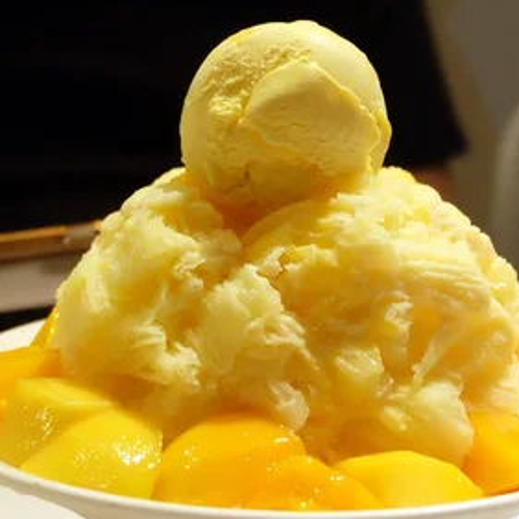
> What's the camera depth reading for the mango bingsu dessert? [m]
approx. 0.453 meters
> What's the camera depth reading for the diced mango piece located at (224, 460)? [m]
approx. 0.423 meters
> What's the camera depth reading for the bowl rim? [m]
approx. 0.396 meters
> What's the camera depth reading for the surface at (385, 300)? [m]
approx. 0.462 meters
